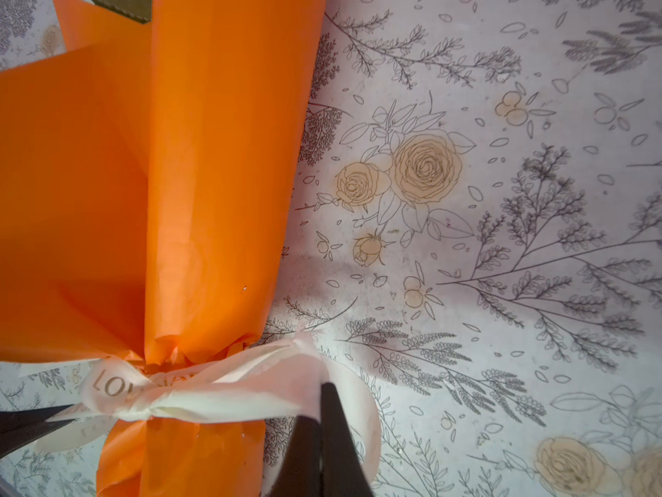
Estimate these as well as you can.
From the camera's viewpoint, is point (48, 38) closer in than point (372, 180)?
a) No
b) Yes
a) No
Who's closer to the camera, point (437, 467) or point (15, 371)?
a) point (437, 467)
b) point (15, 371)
a) point (437, 467)
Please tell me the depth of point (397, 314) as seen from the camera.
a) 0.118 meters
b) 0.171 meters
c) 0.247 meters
b) 0.171 meters
